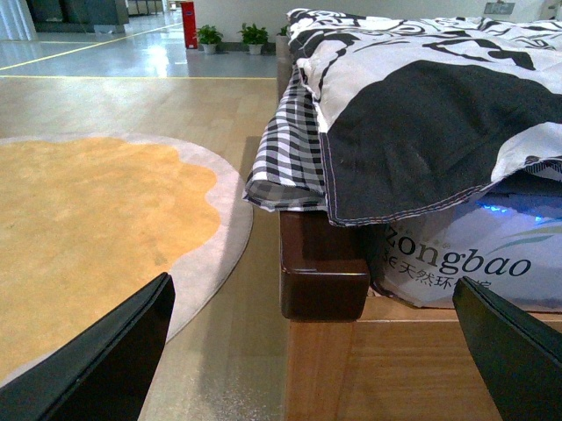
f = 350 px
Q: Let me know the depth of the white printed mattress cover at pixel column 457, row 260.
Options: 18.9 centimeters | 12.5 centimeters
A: 18.9 centimeters
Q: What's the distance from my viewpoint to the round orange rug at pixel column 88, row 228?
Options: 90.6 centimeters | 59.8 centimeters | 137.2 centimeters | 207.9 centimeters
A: 90.6 centimeters
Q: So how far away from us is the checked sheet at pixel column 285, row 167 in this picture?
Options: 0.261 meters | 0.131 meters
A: 0.261 meters
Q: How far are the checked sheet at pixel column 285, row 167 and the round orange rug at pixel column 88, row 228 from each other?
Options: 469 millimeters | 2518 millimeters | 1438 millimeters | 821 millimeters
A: 821 millimeters
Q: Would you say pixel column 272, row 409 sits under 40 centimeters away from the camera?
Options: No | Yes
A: No
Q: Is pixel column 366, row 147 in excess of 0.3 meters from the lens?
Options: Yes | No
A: No
